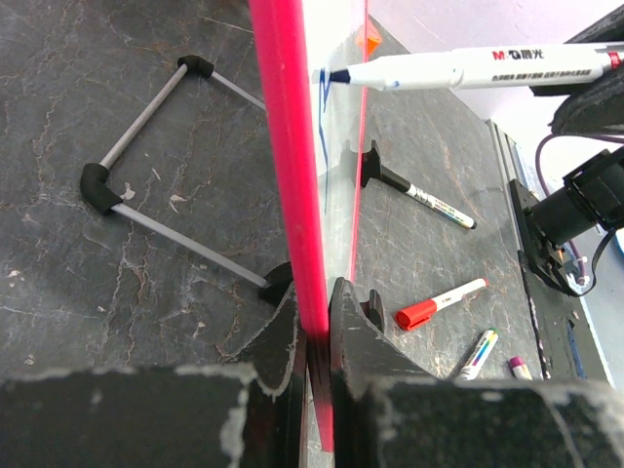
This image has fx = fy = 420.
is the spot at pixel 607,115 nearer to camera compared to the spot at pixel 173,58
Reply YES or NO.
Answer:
YES
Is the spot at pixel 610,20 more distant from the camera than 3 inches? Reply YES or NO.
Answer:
YES
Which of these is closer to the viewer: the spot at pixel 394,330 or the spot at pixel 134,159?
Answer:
the spot at pixel 134,159
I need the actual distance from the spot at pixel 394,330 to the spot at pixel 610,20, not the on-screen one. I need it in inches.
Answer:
~7.9 inches
